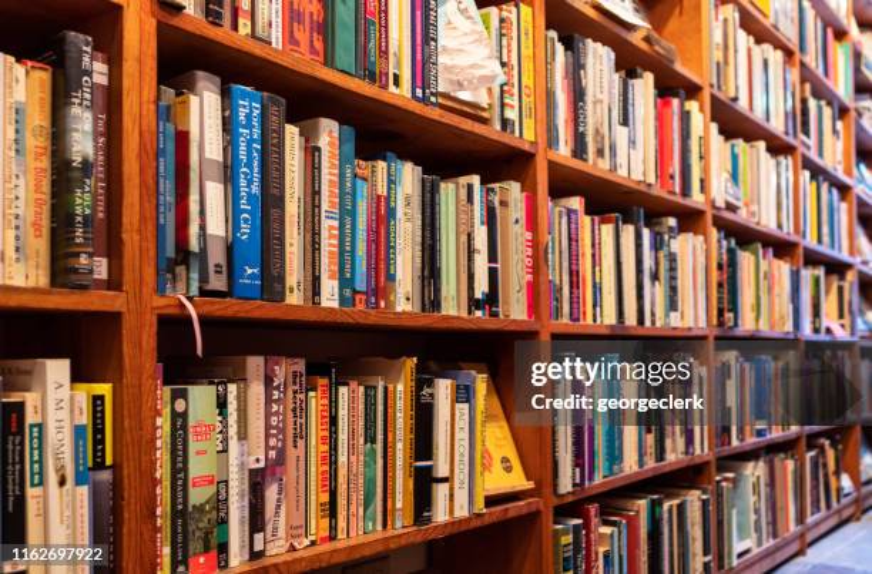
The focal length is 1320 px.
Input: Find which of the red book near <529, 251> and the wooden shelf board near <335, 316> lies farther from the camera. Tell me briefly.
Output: The red book, by depth.
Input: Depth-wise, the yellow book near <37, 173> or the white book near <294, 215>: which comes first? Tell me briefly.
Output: That's the yellow book.
